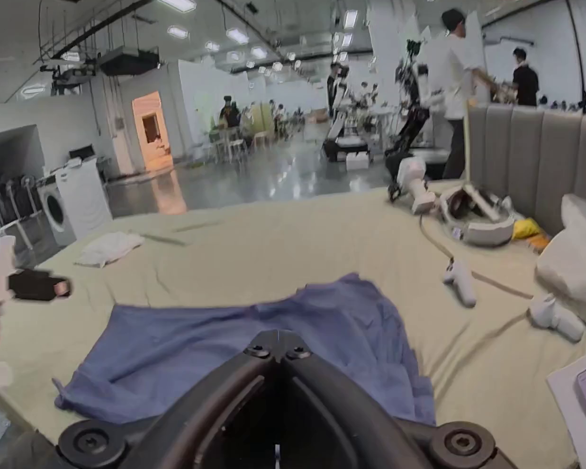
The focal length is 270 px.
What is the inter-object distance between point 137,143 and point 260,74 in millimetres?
4128

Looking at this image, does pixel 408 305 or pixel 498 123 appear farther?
pixel 498 123

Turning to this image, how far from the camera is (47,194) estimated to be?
205.5 centimetres

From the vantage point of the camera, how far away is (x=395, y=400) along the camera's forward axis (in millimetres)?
304

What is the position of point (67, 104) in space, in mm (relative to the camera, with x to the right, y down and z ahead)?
(-6285, -3523, 5088)

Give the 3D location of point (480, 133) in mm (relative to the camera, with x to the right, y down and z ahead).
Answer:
(763, -387, 866)

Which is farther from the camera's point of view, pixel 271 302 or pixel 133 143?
pixel 133 143

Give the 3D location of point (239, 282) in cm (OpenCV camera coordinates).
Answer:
(-12.9, 12.0, 64.7)

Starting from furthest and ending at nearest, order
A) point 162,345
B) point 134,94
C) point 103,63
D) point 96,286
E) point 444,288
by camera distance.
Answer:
1. point 134,94
2. point 103,63
3. point 96,286
4. point 444,288
5. point 162,345

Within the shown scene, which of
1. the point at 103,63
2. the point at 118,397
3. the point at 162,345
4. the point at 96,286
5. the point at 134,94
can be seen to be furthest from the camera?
the point at 134,94

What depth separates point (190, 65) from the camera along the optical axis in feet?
20.128

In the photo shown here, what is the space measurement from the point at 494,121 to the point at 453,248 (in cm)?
55.5

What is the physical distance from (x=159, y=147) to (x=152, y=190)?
3340mm

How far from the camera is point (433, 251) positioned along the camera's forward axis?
0.641 meters

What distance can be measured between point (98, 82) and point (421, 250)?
28.791 ft

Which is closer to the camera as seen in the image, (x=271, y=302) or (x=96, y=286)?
(x=271, y=302)

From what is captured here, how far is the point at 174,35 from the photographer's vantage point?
567.5 cm

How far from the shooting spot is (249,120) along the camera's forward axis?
6.638 m

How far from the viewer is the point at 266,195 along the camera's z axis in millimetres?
3047

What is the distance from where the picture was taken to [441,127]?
343.5cm

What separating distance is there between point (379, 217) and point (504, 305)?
0.519 metres

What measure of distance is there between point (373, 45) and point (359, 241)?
5994 millimetres

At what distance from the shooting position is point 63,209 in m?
2.063
